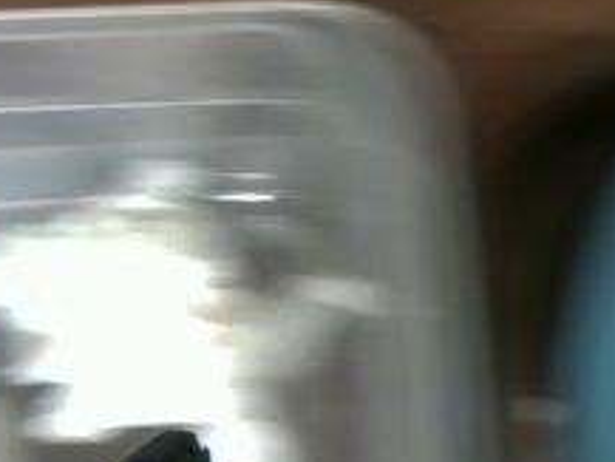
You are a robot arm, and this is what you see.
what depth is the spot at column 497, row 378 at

9.2 in.

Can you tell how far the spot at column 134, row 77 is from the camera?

10.0 in.

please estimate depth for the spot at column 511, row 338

9.2 in.

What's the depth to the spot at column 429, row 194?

9.6 in.

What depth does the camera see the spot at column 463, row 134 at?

9.7 in.

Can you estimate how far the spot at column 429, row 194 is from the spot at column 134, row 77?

3.3 in.

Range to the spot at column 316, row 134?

9.8 in.

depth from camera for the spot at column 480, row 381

9.2 in.

